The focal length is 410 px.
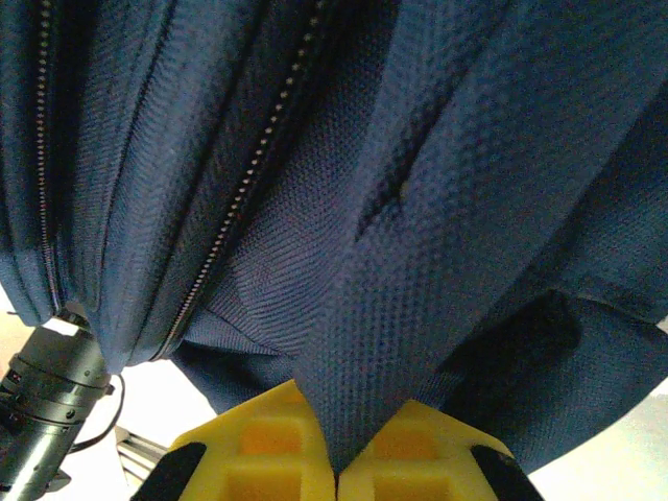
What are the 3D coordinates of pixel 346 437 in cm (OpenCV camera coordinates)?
(0.2, 2.8, 6.2)

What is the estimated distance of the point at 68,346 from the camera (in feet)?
0.82

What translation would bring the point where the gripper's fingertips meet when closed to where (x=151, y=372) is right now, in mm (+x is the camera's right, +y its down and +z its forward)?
(-215, 111, 390)

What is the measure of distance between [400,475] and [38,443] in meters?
0.27

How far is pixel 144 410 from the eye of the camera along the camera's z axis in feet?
1.81

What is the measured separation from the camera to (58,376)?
0.25m

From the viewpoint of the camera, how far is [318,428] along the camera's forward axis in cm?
6.8

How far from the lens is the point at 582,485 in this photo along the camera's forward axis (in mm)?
146

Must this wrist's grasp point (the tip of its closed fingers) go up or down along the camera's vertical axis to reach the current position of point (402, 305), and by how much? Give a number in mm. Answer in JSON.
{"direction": "up", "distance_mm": 26}

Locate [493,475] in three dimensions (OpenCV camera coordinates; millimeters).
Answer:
(22, 31, 56)

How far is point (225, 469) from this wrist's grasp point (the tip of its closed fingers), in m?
0.04

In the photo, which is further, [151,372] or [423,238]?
[151,372]

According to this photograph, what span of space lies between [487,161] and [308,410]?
0.170 feet

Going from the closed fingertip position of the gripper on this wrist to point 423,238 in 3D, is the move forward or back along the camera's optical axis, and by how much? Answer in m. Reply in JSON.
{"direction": "back", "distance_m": 0.043}

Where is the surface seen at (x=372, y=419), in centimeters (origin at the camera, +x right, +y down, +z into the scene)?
(0.6, 2.5, 6.1)

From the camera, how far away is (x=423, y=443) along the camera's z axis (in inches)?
2.71

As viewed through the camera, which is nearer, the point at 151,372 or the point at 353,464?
the point at 353,464

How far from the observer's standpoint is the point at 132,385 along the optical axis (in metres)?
0.57

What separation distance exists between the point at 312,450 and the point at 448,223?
40 millimetres

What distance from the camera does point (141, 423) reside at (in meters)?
0.58

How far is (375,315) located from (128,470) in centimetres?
84.5

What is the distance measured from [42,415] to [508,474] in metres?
0.28

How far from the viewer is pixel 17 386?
0.805 ft

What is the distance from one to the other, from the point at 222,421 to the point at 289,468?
1.7 cm
